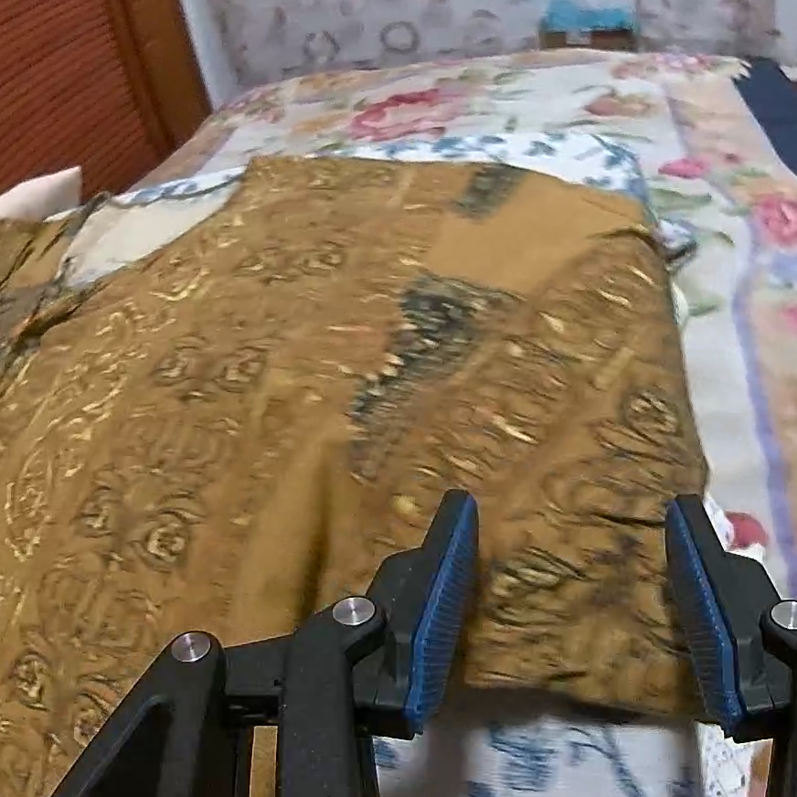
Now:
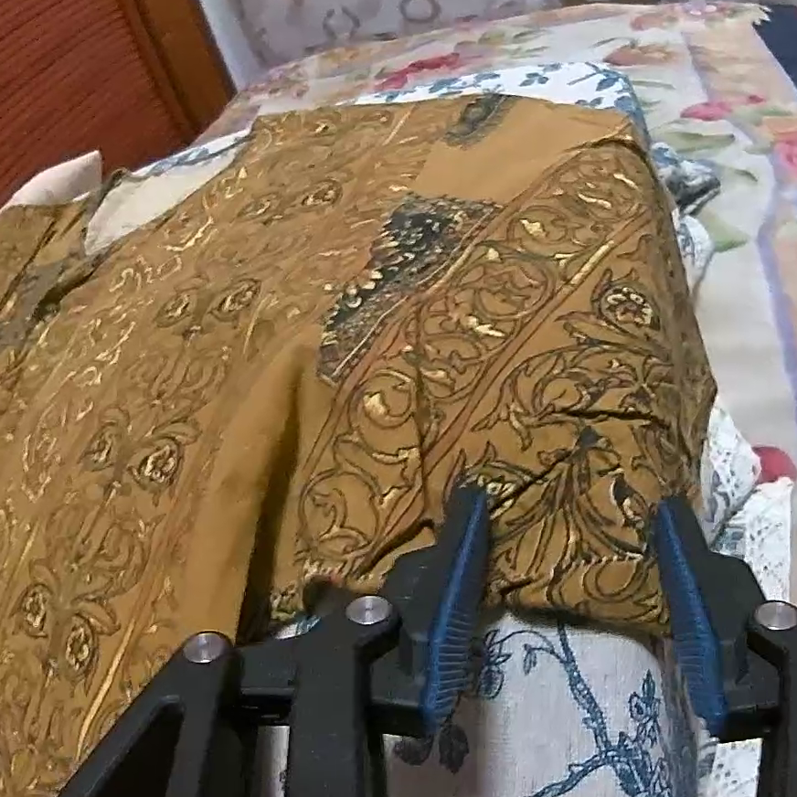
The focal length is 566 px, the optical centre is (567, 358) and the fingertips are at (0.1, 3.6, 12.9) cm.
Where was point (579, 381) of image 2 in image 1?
[612, 489]
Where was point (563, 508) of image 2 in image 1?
[609, 608]
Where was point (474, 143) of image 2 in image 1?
[486, 218]
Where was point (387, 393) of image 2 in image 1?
[418, 491]
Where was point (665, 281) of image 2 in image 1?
[684, 383]
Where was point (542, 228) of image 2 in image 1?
[565, 326]
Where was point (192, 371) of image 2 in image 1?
[195, 442]
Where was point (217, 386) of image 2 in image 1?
[226, 463]
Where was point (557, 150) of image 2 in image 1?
[574, 238]
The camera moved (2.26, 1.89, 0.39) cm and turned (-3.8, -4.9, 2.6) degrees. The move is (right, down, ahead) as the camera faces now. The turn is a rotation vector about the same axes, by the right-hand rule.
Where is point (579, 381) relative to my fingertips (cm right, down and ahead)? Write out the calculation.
In image 1: (612, 489)
Lens distortion: small
With the camera's turn undone = (612, 489) rotated by (3.8, 4.9, -2.6) degrees = (665, 448)
Disparity in x = 665 − 579 = 86 px
Pixels from centre = 665 − 567 = 98 px
Depth = (focal length × move right − pixels from centre × move ahead) ÷ disparity = (566 × 2.26 − 98 × 0.39) ÷ 86 = (1279.16 − 38.22) ÷ 86 = 1240.94 ÷ 86 = 14.4 cm
Right of the camera = (x − centre x) × depth ÷ focal length = (579 − 567) × 14.4 ÷ 566 = 0.3 cm
Down from the camera = (y − centre y) × depth ÷ focal length = (381 − 358) × 14.4 ÷ 566 = 0.6 cm
Offset = (right, down, depth) − fingertips = (0.3, 0.6, 14.4) − (0.1, 3.6, 12.9) = (0.2, -3.0, 1.5) cm
Is that point where the fingertips would close? no
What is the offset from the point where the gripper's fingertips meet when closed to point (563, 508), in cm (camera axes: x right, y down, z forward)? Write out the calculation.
In image 1: (609, 608)
Lens distortion: large, but it mostly cancels out here
With the camera's turn undone = (609, 608) rotated by (3.8, 4.9, -2.6) degrees = (667, 564)
Disparity in x = 667 − 563 = 104 px
Pixels from centre = 667 − 567 = 100 px
Depth = (focal length × move right − pixels from centre × move ahead) ÷ disparity = (566 × 2.26 − 100 × 0.39) ÷ 104 = (1279.16 − 39) ÷ 104 = 1240.16 ÷ 104 = 11.9 cm
Right of the camera = (x − centre x) × depth ÷ focal length = (563 − 567) × 11.9 ÷ 566 = -0.1 cm
Down from the camera = (y − centre y) × depth ÷ focal length = (508 − 358) × 11.9 ÷ 566 = 3.2 cm
Offset = (right, down, depth) − fingertips = (-0.1, 3.2, 11.9) − (0.1, 3.6, 12.9) = (-0.2, -0.4, -1.0) cm
Is that point where the fingertips would close? yes
